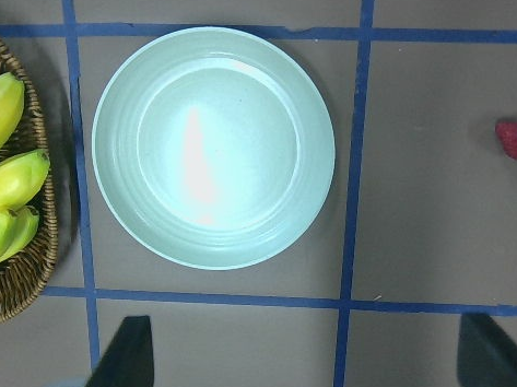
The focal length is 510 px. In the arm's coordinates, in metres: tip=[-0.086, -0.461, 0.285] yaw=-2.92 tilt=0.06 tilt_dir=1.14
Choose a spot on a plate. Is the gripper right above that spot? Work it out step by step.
Plate: pixel (213, 137)
Where the gripper would land: (301, 163)
Error right in the image: about -0.073 m
Error up in the image: about 0.022 m
Image right, in the arm's axes = (cos(yaw), sin(yaw)) = (cos(-2.92), sin(-2.92)) = (-0.976, -0.220)
Image up, in the arm's axes = (-sin(yaw), cos(yaw)) = (0.220, -0.976)
Move = error right * image right + error up * image up = -0.073 * (-0.976, -0.220) + 0.022 * (0.220, -0.976) = (0.076, -0.005) m
New position = tip + move = (-0.086, -0.461) + (0.076, -0.005) = (-0.010, -0.466) m
Distance to move = sqrt(0.076^2 + (-0.005)^2) = 0.076 m
Lined up (within 0.02 m)? 0.076 >= 0.02, so no
